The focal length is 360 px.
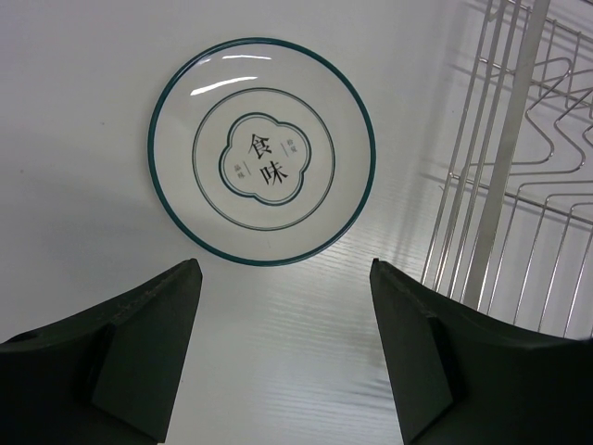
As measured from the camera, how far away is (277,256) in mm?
304

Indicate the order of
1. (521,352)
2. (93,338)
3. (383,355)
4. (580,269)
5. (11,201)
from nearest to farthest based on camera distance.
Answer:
(521,352)
(93,338)
(11,201)
(383,355)
(580,269)

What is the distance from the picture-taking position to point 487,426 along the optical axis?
0.211ft

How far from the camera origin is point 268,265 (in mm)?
297

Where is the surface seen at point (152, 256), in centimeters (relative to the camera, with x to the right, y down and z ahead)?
(-11.6, 2.6, 28.5)

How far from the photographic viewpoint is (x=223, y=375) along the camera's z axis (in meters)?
0.297

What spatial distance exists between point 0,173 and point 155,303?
24.6 centimetres

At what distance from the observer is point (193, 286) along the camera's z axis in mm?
144

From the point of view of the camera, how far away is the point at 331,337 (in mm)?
316

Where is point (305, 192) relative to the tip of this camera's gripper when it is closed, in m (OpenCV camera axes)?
(0.011, -0.044, 0.160)

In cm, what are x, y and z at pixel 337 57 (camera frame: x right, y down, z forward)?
(3.3, -14.6, 31.8)

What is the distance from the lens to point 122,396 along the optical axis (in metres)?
0.086

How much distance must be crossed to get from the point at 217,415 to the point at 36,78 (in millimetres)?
297

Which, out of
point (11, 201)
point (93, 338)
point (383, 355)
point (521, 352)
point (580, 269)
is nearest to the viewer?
point (521, 352)

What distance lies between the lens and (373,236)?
0.324m

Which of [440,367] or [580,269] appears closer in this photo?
[440,367]

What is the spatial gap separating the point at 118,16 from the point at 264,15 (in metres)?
0.116

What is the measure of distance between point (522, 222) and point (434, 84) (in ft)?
0.526

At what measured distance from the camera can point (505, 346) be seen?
0.191ft

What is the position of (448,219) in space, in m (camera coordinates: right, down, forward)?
(0.140, -0.003, 0.340)

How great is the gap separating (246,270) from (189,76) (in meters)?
0.163

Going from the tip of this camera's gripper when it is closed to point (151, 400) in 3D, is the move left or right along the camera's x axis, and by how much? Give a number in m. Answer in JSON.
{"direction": "left", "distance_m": 0.035}

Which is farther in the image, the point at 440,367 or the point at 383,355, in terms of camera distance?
the point at 383,355

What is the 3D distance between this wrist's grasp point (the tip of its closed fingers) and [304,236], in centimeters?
16.0

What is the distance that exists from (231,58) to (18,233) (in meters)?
0.210

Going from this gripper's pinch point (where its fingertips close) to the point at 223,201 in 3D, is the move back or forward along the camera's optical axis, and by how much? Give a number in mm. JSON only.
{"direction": "forward", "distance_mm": 146}

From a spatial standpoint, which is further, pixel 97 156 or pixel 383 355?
pixel 383 355
